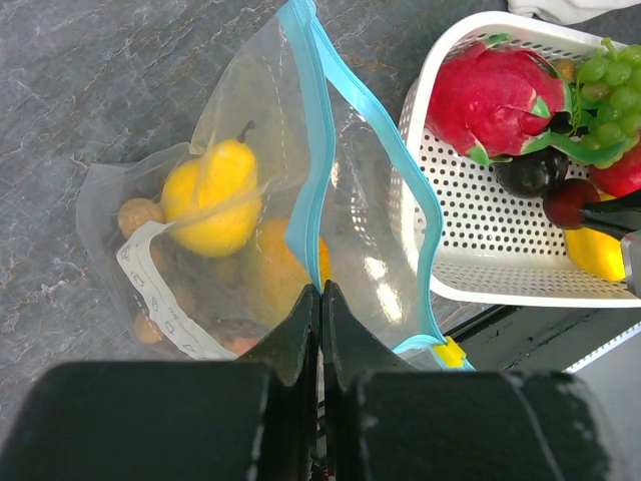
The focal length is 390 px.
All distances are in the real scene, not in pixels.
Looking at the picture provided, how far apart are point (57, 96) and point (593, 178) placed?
0.537 m

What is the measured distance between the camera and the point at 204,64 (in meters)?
0.337

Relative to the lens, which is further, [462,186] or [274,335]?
[462,186]

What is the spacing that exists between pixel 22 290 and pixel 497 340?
1.607ft

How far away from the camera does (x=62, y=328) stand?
34.0 cm

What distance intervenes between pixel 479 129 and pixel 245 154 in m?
0.198

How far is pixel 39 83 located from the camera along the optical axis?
0.306 m

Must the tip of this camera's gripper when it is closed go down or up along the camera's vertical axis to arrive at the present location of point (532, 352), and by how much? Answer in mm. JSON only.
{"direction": "down", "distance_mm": 119}

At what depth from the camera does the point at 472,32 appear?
31.1 centimetres

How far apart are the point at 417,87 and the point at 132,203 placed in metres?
0.254

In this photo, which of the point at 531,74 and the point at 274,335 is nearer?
the point at 274,335

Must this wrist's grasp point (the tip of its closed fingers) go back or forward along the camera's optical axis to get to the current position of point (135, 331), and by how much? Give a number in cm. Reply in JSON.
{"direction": "forward", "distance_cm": 19.9}

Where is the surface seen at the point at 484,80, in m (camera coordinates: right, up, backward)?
(0.127, 0.129, -0.312)

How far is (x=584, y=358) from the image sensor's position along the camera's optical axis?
51.4 centimetres

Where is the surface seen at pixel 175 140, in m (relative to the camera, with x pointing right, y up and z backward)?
(-0.131, 0.088, -0.340)

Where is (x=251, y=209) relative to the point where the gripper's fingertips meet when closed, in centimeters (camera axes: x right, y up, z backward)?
(-5.0, 4.1, -12.2)

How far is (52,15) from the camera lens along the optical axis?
0.302m

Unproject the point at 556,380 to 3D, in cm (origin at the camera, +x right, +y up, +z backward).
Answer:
(2.0, -1.2, -3.3)

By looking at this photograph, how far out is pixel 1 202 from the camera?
31.2 cm

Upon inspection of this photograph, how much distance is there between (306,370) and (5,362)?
38.3cm

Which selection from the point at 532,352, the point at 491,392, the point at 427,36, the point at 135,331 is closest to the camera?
the point at 491,392

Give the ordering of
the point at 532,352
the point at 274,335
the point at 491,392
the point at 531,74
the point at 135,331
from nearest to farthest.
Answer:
the point at 491,392 < the point at 274,335 < the point at 531,74 < the point at 135,331 < the point at 532,352

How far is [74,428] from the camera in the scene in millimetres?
31

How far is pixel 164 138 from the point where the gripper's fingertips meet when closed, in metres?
0.257

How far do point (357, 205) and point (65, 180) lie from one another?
252mm

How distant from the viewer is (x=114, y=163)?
33.0cm

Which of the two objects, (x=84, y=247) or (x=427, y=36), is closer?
(x=84, y=247)
